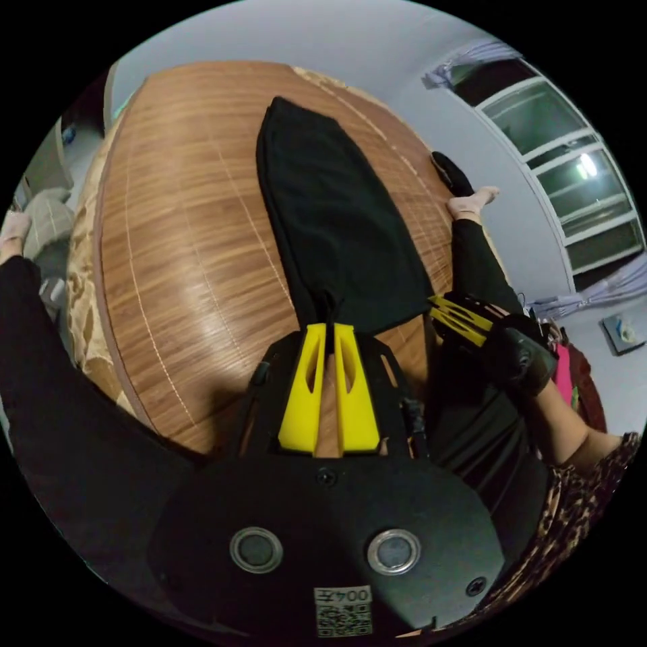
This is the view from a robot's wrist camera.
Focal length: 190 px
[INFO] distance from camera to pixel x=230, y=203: 24 cm.
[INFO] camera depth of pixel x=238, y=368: 21 cm.
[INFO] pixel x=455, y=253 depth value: 58 cm.
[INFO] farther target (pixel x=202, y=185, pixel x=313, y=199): Pixel x=313, y=199.
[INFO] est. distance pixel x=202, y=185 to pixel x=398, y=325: 44 cm.
